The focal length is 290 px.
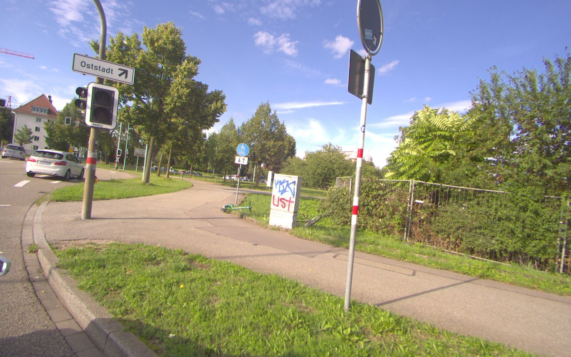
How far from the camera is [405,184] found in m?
10.6

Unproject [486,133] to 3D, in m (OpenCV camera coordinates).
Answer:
(5.94, -1.52, 8.72)

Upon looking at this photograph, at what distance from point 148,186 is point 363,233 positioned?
1354 cm

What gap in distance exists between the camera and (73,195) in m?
9.96

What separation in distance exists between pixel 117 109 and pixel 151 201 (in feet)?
17.3

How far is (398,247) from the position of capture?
6996 millimetres

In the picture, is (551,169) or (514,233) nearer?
(551,169)

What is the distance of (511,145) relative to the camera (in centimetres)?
765

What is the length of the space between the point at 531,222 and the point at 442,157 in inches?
144

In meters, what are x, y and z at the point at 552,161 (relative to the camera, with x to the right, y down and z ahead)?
(6.35, -0.57, 7.02)

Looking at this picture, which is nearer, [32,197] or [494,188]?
[494,188]

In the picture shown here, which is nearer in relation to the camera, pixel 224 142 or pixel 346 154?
pixel 224 142

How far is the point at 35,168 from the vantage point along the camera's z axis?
14.9m

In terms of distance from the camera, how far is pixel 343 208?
41.1 ft

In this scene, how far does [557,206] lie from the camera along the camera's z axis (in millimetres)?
7305

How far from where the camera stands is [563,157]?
7305 millimetres

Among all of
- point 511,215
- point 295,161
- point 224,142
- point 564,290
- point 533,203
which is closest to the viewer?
point 564,290

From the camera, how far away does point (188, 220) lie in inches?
337

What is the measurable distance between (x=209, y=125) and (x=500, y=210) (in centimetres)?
1471

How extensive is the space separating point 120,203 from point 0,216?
3.87m

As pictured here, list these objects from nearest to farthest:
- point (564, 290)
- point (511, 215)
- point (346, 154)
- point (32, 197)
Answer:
1. point (564, 290)
2. point (511, 215)
3. point (32, 197)
4. point (346, 154)

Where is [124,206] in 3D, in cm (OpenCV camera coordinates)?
(-534, 63, 967)

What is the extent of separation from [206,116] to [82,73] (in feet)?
36.7
